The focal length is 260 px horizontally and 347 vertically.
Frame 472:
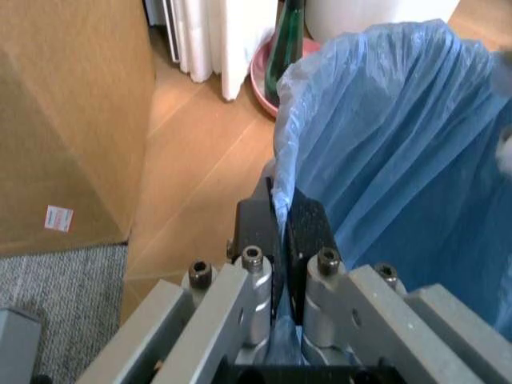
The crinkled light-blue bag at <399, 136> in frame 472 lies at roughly 19.2 cm from the camera.
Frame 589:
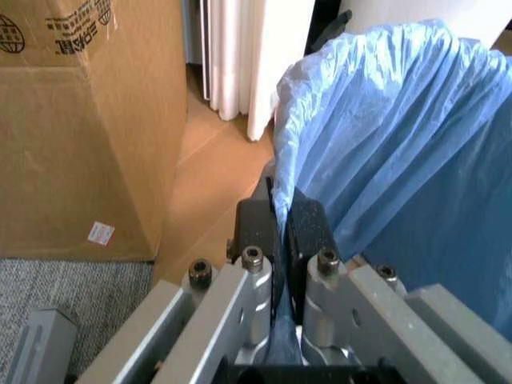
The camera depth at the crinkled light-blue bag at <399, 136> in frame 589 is 19.5 cm.
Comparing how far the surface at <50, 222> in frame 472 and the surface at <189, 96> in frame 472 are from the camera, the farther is the surface at <189, 96> in frame 472.
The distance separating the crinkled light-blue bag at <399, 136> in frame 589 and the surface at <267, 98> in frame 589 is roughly 38.5 cm.
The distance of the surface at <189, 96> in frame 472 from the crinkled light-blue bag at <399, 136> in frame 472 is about 45.0 cm.
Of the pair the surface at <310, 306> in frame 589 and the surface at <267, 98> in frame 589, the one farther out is the surface at <267, 98> in frame 589.
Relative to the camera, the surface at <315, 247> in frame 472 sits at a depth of 9.3 cm.
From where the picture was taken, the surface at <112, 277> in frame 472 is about 41.2 cm away.
